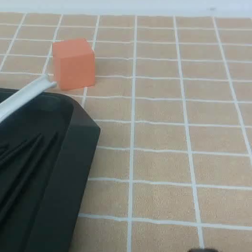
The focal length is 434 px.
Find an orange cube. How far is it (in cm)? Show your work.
Location: (73, 63)
Edge pixels: (71, 39), (75, 88)
Apparent span = sqrt((75 - 71)^2 + (88 - 39)^2) = 49 px
True span ≈ 5.1 cm
Distance = focal length * true span / apparent span = 434 * 5.1 / 49 = 45.2 cm
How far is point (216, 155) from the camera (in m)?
0.38
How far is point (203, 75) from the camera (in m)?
0.48
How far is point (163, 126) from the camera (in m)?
0.41
